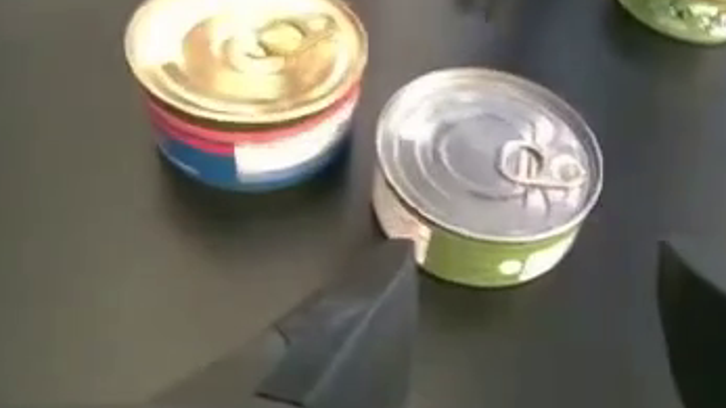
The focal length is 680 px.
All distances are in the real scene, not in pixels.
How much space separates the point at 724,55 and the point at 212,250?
297mm

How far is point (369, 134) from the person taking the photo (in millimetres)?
299

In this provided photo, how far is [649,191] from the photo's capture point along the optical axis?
289 millimetres

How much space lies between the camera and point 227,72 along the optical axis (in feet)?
0.833

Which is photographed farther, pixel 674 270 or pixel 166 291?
pixel 166 291

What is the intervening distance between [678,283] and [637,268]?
18.6cm

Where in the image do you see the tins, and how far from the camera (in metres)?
[488, 176], 0.228 metres

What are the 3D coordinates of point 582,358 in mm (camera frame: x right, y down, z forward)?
(78, 55, 237)

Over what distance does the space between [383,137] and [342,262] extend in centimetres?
5.1

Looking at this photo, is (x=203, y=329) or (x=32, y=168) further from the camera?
(x=32, y=168)

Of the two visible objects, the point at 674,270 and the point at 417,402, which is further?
the point at 417,402

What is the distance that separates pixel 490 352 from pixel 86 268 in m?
0.140

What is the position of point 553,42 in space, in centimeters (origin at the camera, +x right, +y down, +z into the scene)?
(10.3, -8.7, 35.3)

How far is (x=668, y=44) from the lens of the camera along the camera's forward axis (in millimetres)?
361

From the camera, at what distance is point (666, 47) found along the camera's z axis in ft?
1.178

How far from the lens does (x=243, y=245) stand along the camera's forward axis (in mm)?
260

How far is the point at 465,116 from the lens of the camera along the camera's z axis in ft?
0.787

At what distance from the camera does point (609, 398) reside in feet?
0.748
